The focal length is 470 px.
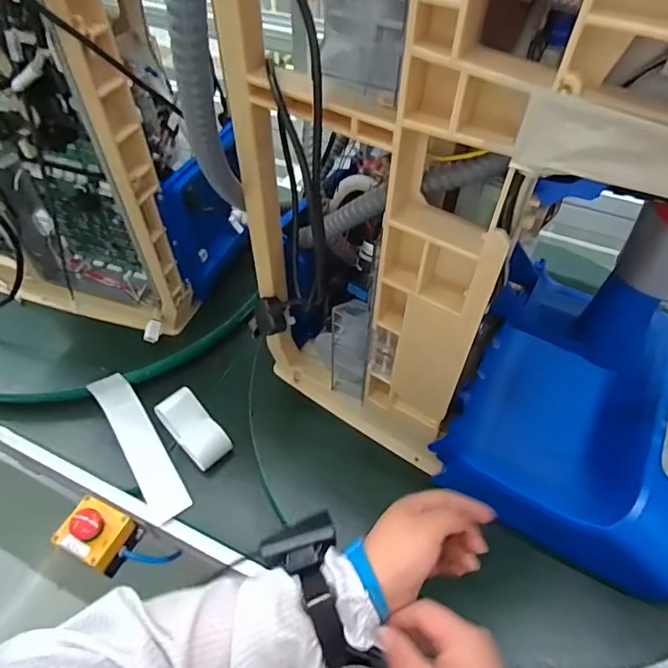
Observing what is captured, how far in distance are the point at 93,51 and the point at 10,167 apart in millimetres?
276

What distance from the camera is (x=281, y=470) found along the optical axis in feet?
2.701

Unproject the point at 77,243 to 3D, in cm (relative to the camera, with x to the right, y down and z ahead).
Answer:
(-40.2, -14.3, 73.9)

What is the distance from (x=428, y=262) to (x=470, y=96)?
5.95 inches

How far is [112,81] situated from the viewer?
0.499 metres

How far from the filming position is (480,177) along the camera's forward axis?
0.390 meters

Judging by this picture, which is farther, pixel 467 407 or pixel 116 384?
pixel 116 384

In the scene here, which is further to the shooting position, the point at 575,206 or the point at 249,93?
the point at 575,206

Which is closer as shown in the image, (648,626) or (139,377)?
(648,626)

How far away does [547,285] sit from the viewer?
70.2 cm

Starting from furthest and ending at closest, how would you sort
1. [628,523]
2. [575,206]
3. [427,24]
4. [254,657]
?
[575,206]
[628,523]
[254,657]
[427,24]

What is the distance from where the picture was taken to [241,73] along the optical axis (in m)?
0.396

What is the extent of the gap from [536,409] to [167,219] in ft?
1.886

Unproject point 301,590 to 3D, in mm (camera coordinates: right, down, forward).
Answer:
(-27, 213, 390)

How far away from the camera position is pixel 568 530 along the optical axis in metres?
0.530

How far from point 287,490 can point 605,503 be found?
50.2 cm

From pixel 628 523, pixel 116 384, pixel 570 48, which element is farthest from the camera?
pixel 116 384

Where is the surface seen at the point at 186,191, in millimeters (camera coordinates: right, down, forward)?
(-204, -196, 649)

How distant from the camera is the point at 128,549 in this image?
64.8cm

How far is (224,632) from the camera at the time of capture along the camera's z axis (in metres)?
0.379

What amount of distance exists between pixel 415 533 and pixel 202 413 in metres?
0.389

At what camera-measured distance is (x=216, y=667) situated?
1.184 ft

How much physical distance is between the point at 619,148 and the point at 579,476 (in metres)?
0.419
